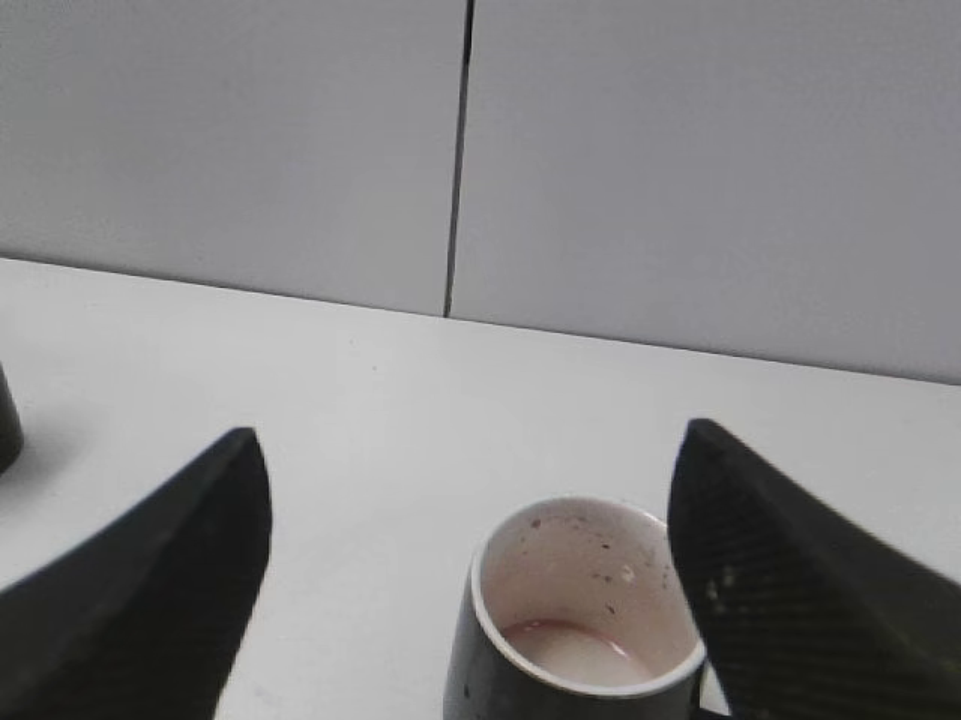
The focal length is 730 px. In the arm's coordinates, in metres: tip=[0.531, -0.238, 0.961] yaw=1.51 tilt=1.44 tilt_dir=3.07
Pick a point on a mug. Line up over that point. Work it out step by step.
Mug: pixel (578, 632)
Going straight down, the gripper lands: below the image
Offset right in the image ≈ 0.049 m
Offset up in the image ≈ 0.097 m
Image right, in the arm's axes = (cos(yaw), sin(yaw)) = (cos(1.51), sin(1.51)) = (0.061, 0.998)
Image up, in the arm's axes = (-sin(yaw), cos(yaw)) = (-0.998, 0.061)
Move = offset right × image right + offset up × image up = 0.049 × (0.061, 0.998) + 0.097 × (-0.998, 0.061) = (-0.094, 0.055) m
New position = tip + move = (0.531, -0.238) + (-0.094, 0.055) = (0.437, -0.183) m
Distance to move = √((-0.094)² + 0.055²) = 0.109 m
Lined up before the move (within 0.02 m)? 0.109 ≥ 0.02, so no
